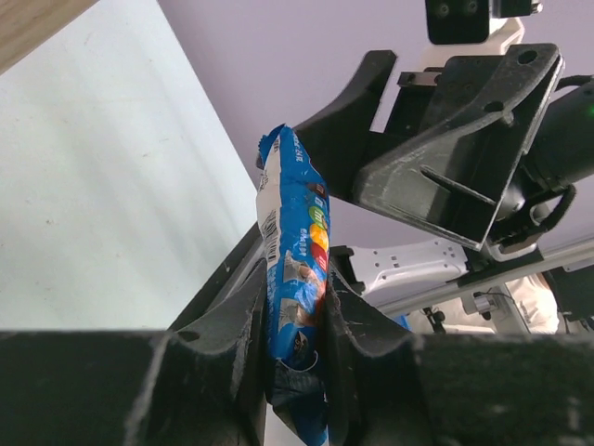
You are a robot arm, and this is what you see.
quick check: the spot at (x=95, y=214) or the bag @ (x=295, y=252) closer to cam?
bag @ (x=295, y=252)
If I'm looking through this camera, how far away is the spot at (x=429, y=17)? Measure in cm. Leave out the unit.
22.7
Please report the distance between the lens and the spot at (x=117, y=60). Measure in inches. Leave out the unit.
17.5
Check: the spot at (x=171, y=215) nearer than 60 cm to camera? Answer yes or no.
yes
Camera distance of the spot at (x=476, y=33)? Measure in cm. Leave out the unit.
21.6
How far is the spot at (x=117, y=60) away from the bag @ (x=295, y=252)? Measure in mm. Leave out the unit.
448
